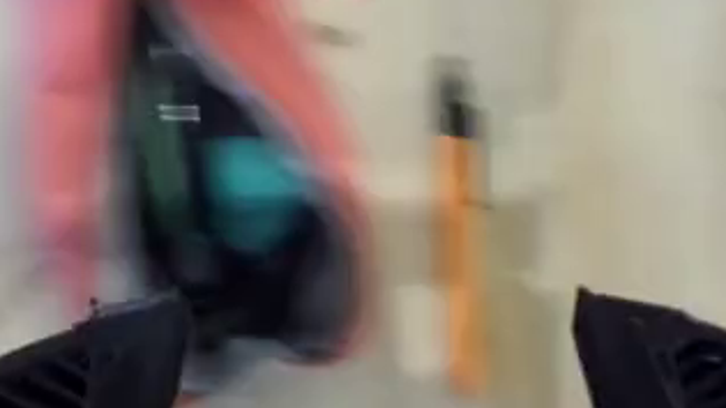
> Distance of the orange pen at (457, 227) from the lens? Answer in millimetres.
About 355 mm.
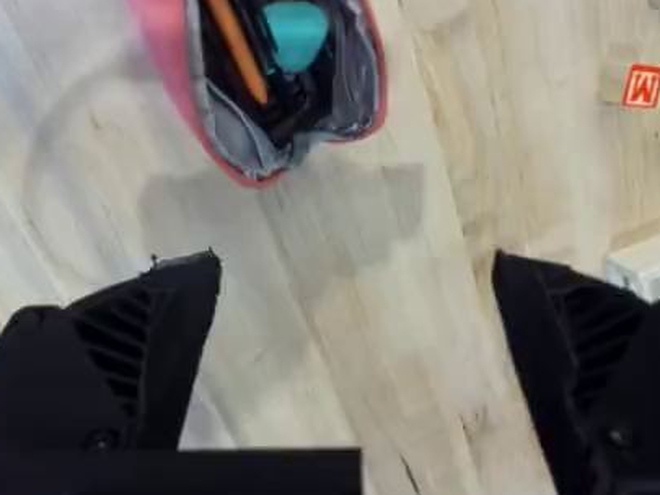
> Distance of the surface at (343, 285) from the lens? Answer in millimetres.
About 450 mm.
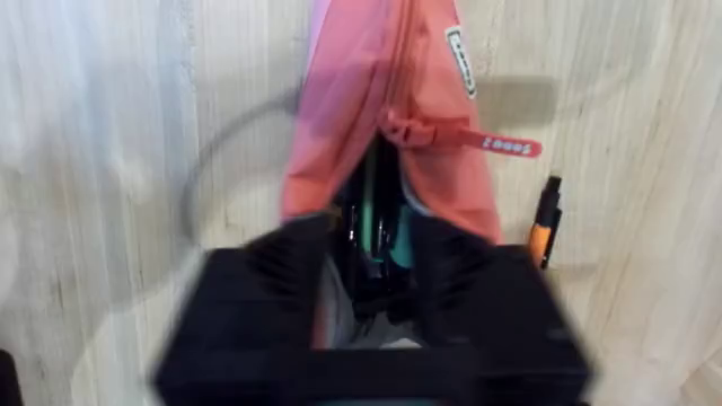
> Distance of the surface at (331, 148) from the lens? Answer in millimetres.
About 184 mm.
